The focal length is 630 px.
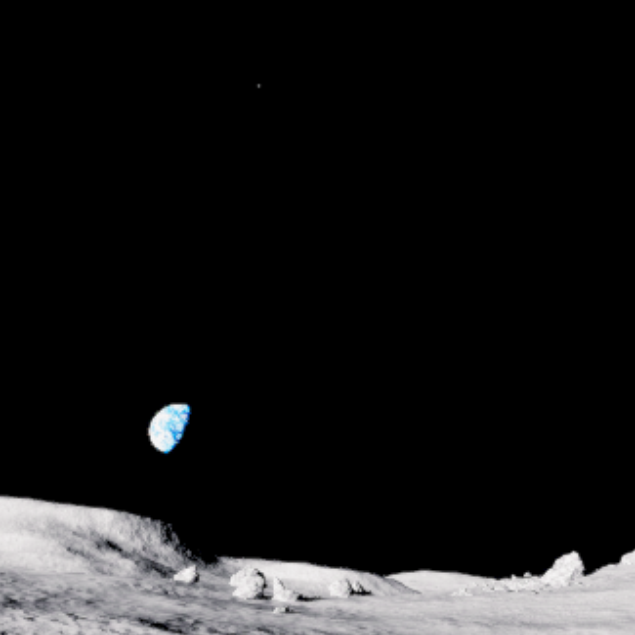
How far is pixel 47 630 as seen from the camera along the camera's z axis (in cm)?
1976

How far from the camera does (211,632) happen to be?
23782 mm

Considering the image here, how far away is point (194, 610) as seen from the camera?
120ft

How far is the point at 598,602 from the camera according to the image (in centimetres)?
4211

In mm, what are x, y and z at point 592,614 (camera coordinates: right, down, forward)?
(18456, 20124, 38406)

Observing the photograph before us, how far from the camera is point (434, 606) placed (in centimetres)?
4793

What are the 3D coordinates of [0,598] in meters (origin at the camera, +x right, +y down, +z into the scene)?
(-16.83, 15.21, 30.89)

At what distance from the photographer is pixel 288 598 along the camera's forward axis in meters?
55.4

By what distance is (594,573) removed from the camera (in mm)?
55421

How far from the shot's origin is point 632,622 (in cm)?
3502

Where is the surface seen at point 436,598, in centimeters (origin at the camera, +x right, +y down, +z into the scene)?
(1105, 2641, 5347)

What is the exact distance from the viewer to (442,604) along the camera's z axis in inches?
1918
